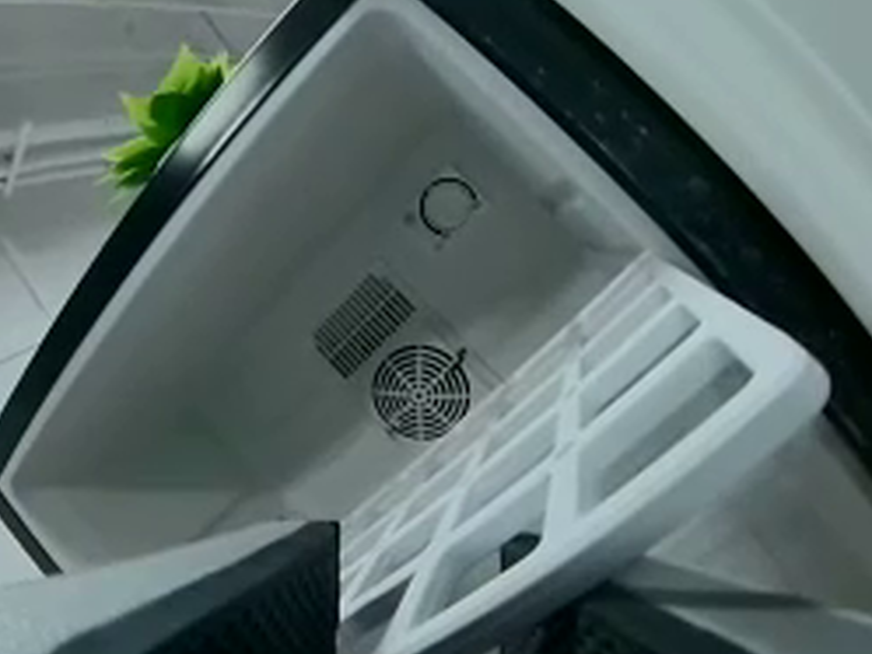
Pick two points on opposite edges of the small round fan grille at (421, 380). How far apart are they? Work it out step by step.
True span ≈ 8.4 cm
Endpoints: (421, 344), (421, 442)
Apparent span = 442 − 344 = 98 px
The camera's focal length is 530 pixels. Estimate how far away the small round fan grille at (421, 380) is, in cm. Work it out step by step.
Depth = focal length × true span ÷ apparent span = 530 × 8.4 ÷ 98 = 45.4 cm
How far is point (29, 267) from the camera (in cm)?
218.2
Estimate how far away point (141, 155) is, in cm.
39.1
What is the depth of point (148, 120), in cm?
37.2
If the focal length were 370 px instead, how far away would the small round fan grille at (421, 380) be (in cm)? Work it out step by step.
Depth = focal length × true span ÷ apparent span = 370 × 8.4 ÷ 98 = 31.7 cm
